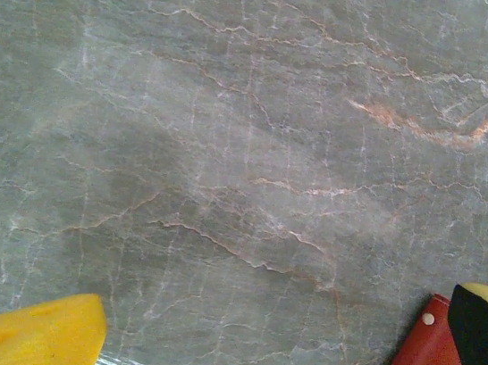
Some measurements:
[request] Looking at the image, is the card holder at x=423, y=359 situated on the gripper's left or right?
(A) right
(B) left
[reply] A
[request] how much further does the gripper need to advance to be level with the card holder at x=423, y=359
(A) 4.2 cm
(B) 6.8 cm
(C) 11.0 cm
[reply] B
[request] tell me up or down in the wrist image to point at the card holder at x=423, y=359
(A) down
(B) up
[reply] A
